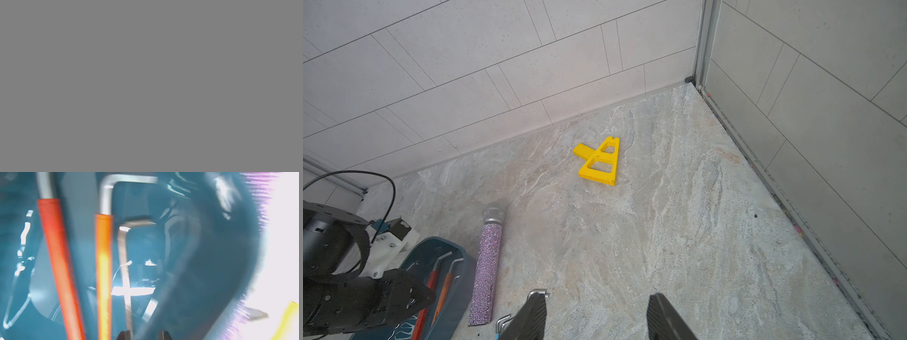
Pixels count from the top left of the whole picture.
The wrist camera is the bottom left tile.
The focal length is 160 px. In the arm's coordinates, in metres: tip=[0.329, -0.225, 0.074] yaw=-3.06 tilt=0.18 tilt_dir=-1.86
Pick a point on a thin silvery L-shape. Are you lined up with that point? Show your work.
Thin silvery L-shape: pixel (123, 253)
Where the gripper would land: (142, 278)
Gap right in the picture ≈ -0.017 m
Gap up in the picture ≈ 0.023 m
Picture right, in the arm's axes = (cos(yaw), sin(yaw)) = (cos(-3.06), sin(-3.06)) = (-0.997, -0.082)
Picture up, in the arm's axes = (-sin(yaw), cos(yaw)) = (0.082, -0.997)
Move = gap right * picture right + gap up * picture up = -0.017 * (-0.997, -0.082) + 0.023 * (0.082, -0.997) = (0.019, -0.022) m
Target = tip + move = (0.329, -0.225) + (0.019, -0.022) = (0.348, -0.247) m
Distance to move = sqrt(0.019^2 + (-0.022)^2) = 0.029 m
Lined up (within 0.02 m)? 0.029 >= 0.02, so no
